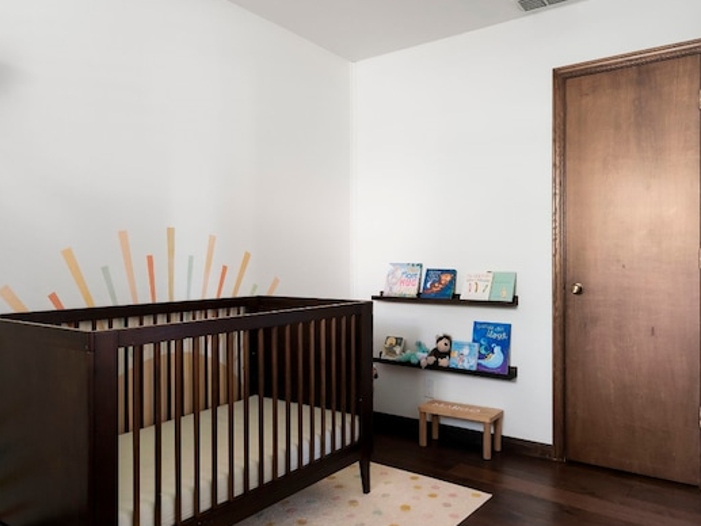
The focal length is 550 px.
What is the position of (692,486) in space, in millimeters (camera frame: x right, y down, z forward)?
(1591, 1039, 2541)

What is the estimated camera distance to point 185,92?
2580 mm

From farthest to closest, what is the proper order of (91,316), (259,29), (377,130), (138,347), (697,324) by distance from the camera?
(377,130)
(259,29)
(697,324)
(91,316)
(138,347)

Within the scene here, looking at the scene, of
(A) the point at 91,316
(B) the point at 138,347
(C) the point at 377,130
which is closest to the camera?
(B) the point at 138,347

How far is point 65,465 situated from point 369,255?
2462 millimetres

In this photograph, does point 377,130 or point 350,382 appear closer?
point 350,382

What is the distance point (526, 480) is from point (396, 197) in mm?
1823

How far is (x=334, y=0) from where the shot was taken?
2840 mm

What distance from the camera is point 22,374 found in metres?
1.62

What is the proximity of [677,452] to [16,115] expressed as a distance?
10.3 feet

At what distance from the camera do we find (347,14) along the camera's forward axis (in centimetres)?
300

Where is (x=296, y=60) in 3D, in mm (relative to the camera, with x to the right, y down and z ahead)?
(-323, -1204, 3269)

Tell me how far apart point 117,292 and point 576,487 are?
7.38 ft

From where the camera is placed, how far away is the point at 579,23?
285 centimetres

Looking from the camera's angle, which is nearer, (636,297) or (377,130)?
(636,297)

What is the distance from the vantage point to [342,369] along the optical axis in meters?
2.37

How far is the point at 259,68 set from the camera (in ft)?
9.86

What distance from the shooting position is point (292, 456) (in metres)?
2.10

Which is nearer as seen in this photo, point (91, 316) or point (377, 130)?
point (91, 316)

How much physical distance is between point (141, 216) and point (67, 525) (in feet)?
4.29

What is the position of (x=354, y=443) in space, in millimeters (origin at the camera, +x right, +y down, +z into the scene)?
(18, 802, 2419)

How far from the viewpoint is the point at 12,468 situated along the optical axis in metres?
1.65

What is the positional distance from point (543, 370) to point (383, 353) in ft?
3.20
